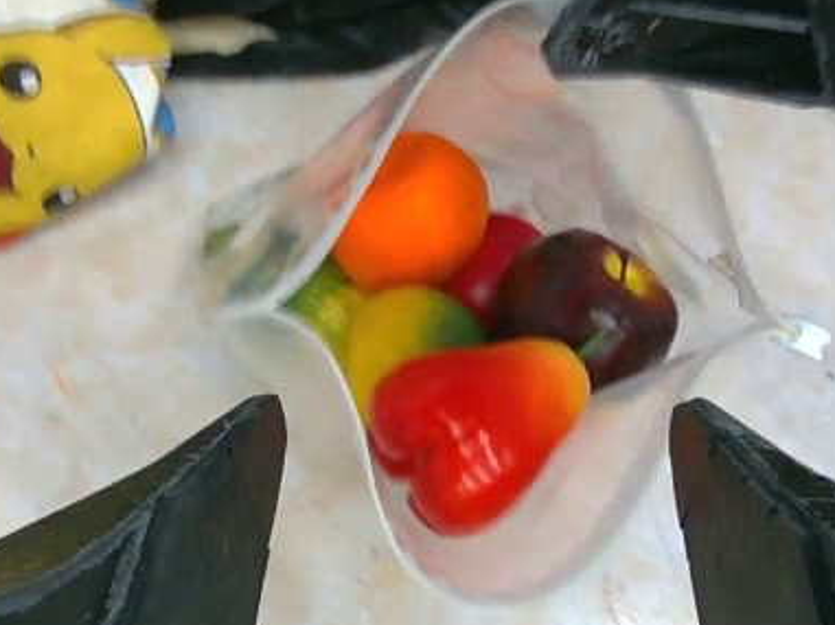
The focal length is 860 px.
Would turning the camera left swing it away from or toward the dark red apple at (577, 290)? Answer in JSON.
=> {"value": "away from"}
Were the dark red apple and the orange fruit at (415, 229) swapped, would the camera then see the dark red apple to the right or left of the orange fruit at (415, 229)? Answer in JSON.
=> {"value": "left"}
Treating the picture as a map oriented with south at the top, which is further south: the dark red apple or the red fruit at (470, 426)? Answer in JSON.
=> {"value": "the dark red apple"}
